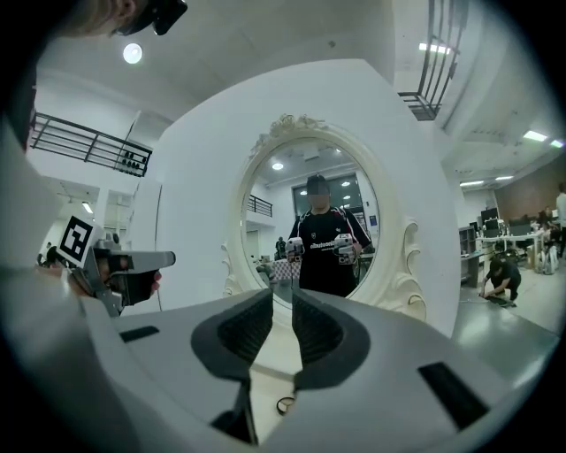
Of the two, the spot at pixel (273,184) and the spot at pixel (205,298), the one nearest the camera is the spot at pixel (273,184).
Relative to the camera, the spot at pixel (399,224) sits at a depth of 25 cm.
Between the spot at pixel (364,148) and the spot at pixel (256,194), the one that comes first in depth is the spot at pixel (364,148).
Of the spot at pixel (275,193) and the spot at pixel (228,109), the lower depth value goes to the spot at pixel (275,193).
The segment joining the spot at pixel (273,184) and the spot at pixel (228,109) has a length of 72 cm.
